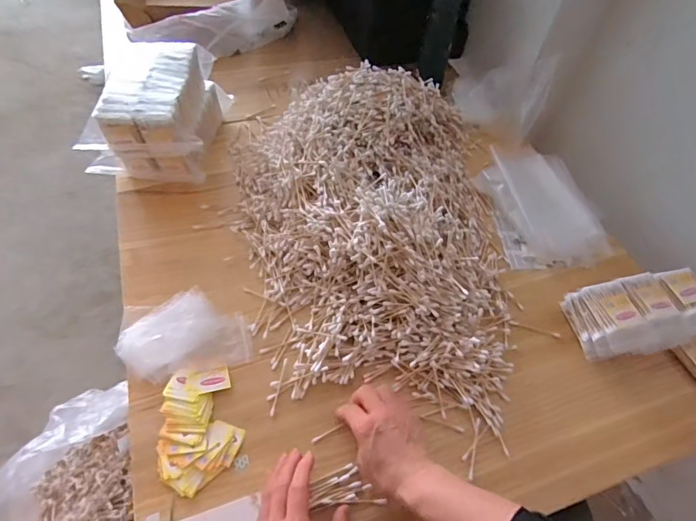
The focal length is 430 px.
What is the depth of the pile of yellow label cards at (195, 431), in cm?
48.2
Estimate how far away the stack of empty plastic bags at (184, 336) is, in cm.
55.1
